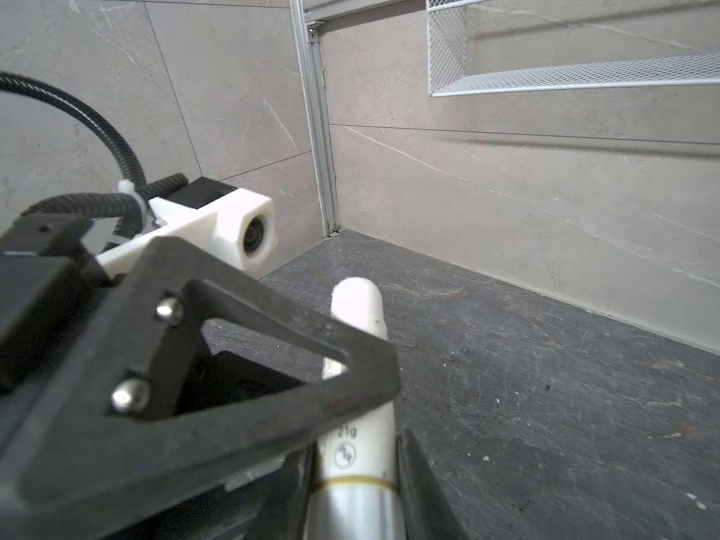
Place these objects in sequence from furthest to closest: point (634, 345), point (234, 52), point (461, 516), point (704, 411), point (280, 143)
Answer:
1. point (280, 143)
2. point (234, 52)
3. point (634, 345)
4. point (704, 411)
5. point (461, 516)

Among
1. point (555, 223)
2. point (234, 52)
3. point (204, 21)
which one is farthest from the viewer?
point (234, 52)

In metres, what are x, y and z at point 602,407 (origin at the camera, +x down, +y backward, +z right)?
(0.144, -0.339, 0.271)

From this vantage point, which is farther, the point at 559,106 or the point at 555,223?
the point at 555,223

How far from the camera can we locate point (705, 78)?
24.8cm

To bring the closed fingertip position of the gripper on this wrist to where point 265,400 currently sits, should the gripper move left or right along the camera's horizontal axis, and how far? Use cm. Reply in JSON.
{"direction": "left", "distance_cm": 2.0}

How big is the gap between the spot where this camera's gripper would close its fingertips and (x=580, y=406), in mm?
365

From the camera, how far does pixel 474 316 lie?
1.552ft

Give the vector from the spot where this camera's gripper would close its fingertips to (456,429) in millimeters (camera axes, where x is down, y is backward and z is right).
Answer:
(114, -239, 108)

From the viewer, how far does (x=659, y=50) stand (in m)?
0.331

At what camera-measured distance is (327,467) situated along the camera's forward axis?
78mm

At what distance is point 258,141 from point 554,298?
0.625 m

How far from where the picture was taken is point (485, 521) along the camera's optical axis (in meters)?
0.265

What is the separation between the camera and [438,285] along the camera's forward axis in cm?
54.4

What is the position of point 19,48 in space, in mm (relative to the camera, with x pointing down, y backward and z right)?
(-258, -373, -422)

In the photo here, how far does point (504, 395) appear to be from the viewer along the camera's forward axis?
0.360m

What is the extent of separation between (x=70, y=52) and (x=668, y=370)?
33.76 inches

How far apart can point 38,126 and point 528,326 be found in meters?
0.724

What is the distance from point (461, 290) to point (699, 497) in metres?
0.326

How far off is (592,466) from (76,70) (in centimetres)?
76.1

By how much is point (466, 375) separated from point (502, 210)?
0.915 feet

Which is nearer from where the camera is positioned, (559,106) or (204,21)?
(559,106)

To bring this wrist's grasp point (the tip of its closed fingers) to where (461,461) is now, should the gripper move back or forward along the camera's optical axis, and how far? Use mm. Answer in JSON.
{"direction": "forward", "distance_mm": 212}

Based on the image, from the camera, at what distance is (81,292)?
0.071 meters

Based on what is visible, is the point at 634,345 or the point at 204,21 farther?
the point at 204,21

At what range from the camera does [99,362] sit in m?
0.059

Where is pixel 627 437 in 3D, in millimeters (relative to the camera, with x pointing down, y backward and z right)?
(161, -311, 274)
